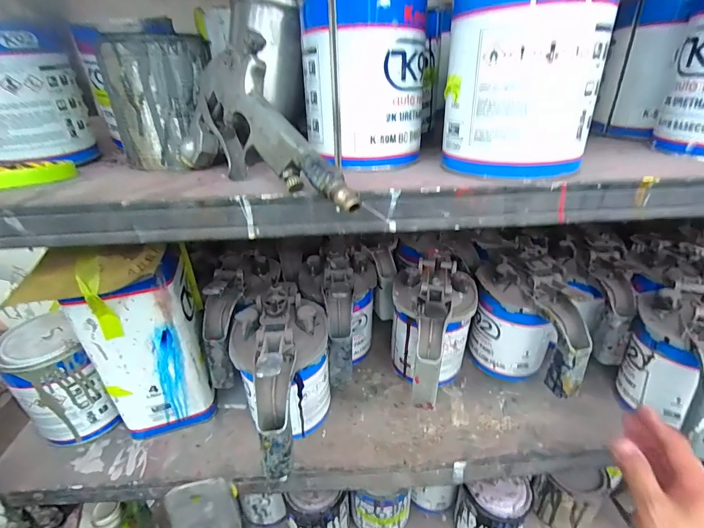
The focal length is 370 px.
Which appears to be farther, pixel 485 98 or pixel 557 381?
pixel 557 381

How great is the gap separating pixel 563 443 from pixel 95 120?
2.174 feet

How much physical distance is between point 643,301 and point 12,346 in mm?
729

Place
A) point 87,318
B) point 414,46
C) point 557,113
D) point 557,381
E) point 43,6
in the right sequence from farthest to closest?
point 43,6
point 557,381
point 87,318
point 414,46
point 557,113

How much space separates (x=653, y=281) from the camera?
0.487 metres

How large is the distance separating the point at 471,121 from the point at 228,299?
1.153 ft

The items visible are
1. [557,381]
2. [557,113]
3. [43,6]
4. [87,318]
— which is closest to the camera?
[557,113]

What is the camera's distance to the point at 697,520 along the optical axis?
28.3 cm

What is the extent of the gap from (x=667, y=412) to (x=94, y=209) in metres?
0.602

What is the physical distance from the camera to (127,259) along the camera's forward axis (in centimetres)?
34.1

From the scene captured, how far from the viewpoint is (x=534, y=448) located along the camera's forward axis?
1.395 ft

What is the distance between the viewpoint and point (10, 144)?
1.176ft

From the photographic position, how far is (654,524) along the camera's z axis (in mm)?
288

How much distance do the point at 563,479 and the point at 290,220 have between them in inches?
24.08

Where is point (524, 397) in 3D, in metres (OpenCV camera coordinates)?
(0.234, 0.181, 0.498)

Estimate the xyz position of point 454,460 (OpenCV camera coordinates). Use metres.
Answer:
(0.118, 0.226, 0.420)

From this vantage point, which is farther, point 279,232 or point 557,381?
point 557,381

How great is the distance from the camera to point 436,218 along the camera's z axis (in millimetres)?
257

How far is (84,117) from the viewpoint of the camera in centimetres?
40.2

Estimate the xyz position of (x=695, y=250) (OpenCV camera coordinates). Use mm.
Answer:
(441, -17, 470)

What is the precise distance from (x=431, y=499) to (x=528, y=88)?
645 mm

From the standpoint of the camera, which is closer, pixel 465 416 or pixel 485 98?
pixel 485 98

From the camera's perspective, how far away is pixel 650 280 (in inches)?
19.29
